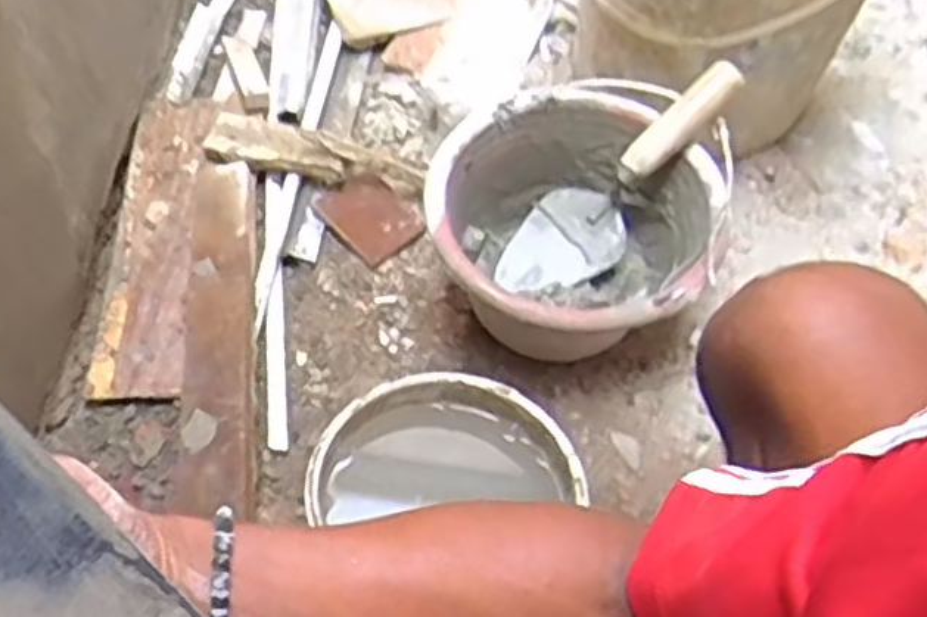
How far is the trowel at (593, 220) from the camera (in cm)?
85.2
